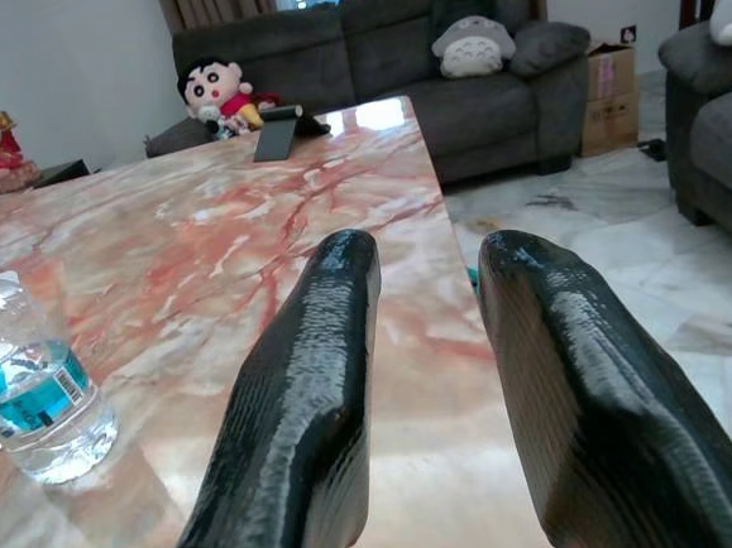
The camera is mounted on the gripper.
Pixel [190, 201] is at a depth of 65.4cm.
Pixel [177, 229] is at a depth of 57.6cm.
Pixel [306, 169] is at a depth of 64.4cm.
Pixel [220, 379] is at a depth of 31.9cm.
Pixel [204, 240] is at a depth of 52.4cm.
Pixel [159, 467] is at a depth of 26.8cm.
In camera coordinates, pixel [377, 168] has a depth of 57.8cm.
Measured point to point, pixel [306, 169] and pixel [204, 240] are 17.9cm apart.
